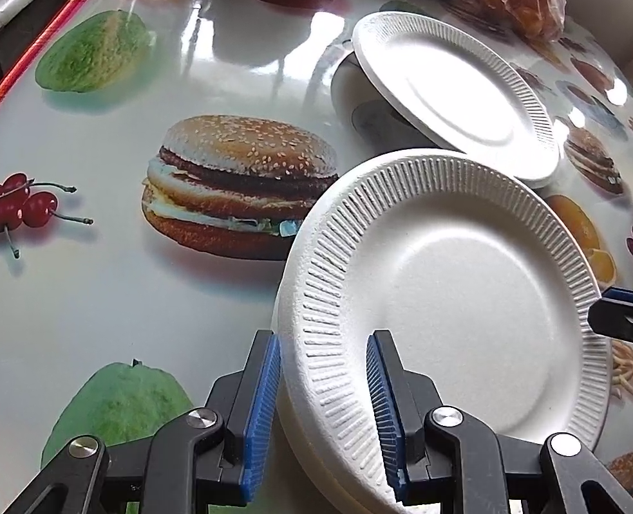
<question>I want to know how far the table at (x=220, y=55) is from the camera. Use cm.</question>
<answer>21.9</answer>
<question>From this vantage point, how far off is the surface at (x=333, y=337), in cm?</question>
<answer>13.6</answer>
<question>Next, the distance between the surface at (x=373, y=447) and the surface at (x=303, y=405). Use cm.</question>
<answer>2.8</answer>
